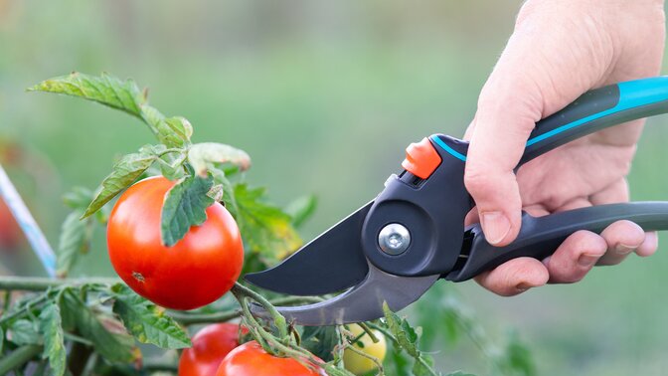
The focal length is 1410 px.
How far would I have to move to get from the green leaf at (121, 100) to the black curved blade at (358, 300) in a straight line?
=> 12.8 centimeters.
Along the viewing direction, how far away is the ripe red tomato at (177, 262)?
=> 52.9 centimeters.
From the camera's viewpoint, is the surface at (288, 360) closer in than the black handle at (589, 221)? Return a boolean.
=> True
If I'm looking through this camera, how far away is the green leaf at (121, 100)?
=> 57.4 centimeters.
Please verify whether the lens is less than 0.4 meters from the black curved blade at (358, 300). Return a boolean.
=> False
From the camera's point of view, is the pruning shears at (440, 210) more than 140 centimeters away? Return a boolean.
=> False
